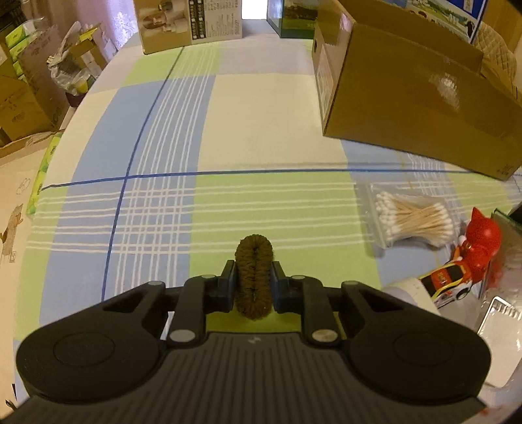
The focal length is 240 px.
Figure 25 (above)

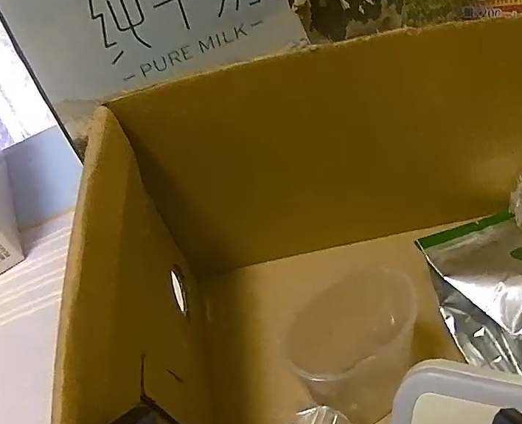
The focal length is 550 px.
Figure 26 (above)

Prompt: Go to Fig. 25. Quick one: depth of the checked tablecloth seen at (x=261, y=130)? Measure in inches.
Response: 9.5 in

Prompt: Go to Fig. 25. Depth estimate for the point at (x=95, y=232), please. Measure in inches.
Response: 7.1 in

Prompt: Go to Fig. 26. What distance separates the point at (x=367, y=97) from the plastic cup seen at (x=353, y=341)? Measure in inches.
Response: 3.9 in

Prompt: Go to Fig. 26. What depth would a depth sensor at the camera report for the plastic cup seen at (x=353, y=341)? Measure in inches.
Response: 7.5 in

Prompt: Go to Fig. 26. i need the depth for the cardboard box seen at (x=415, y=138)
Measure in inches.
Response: 9.4 in

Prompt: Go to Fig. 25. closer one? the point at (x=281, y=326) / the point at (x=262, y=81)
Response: The point at (x=281, y=326)

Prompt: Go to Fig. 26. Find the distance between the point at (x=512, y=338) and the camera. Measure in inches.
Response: 7.9 in

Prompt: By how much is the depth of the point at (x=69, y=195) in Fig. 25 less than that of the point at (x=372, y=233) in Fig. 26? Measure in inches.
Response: 3.5 in

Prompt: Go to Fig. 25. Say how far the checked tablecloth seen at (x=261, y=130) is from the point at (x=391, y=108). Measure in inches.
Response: 5.2 in

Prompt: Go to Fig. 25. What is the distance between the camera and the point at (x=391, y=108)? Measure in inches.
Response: 7.4 in

